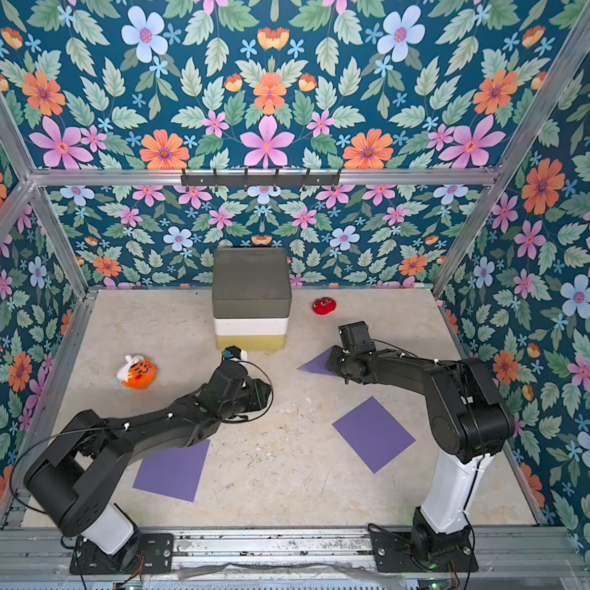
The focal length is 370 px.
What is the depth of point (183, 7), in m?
0.695
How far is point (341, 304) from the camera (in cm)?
118.5
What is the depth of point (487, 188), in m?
0.968
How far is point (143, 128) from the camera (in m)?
0.867
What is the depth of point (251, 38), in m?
0.733
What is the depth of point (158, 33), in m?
0.723
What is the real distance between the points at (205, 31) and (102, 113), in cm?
28.6
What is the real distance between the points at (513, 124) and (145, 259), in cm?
102.2
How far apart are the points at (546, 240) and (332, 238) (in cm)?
50.5
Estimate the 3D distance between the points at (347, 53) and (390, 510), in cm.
96.3
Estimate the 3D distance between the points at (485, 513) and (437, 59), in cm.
96.9
